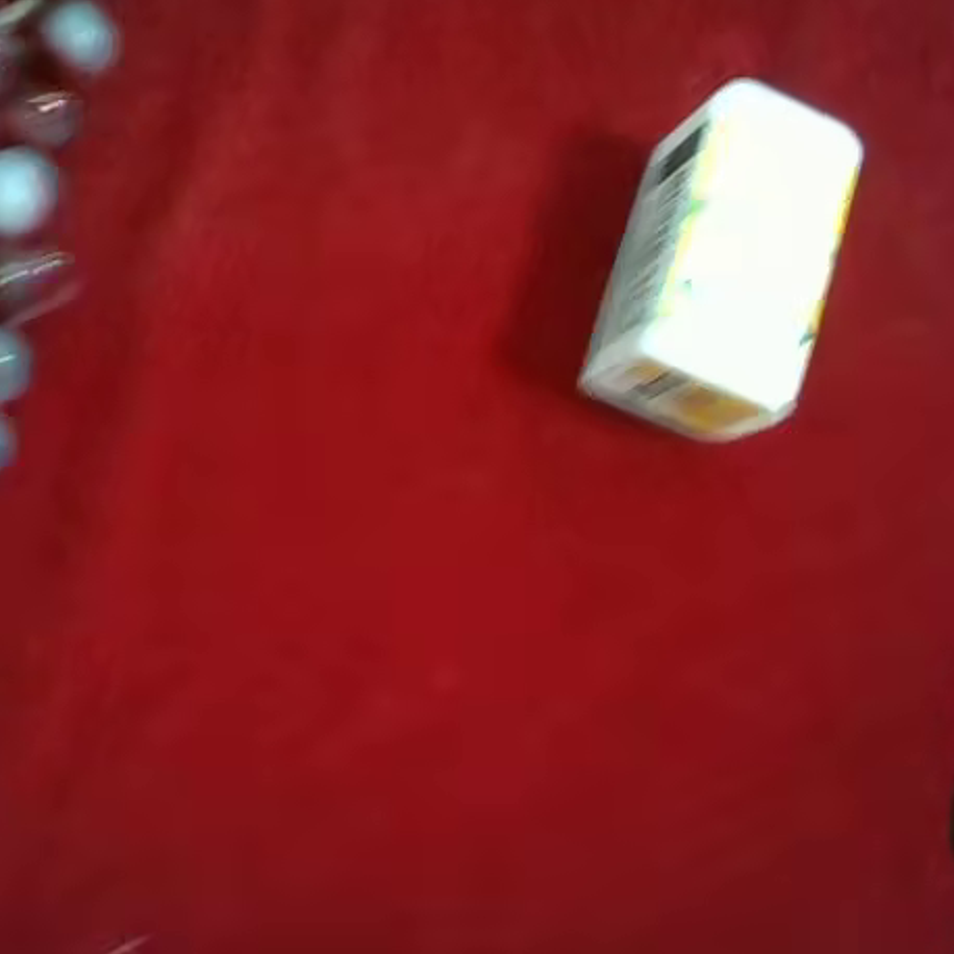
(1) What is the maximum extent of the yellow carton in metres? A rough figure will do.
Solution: about 0.09 m
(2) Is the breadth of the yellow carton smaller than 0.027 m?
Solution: nope
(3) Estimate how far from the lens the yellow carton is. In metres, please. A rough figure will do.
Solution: about 0.31 m
